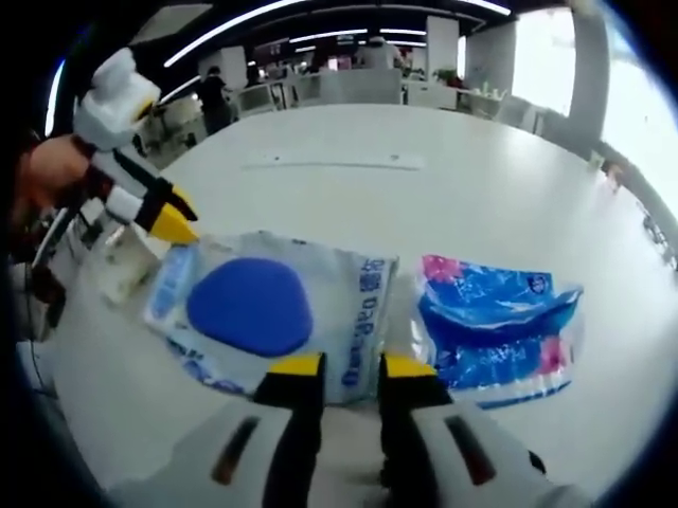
the point at (227,264) distance from viewpoint	17 cm
the point at (473,258) vs the point at (213,207) nearer	the point at (473,258)
the point at (369,174) depth estimate	28 cm
more distant of the point at (310,91) / the point at (198,134)	the point at (198,134)
distance from camera to the point at (429,311)	11 cm
